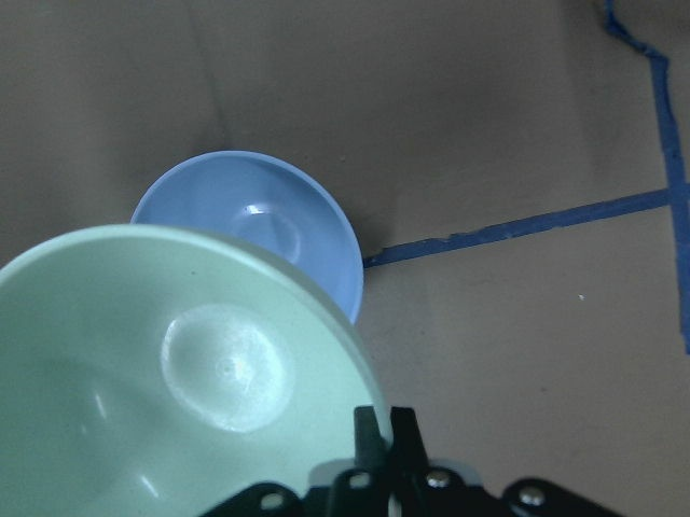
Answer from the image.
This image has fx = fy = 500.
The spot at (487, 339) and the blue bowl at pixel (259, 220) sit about 164 mm from each other.
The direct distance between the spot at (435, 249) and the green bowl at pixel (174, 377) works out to 173 mm.
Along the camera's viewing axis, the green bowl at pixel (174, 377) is 203 mm out.
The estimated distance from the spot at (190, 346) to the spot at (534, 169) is 214 mm.
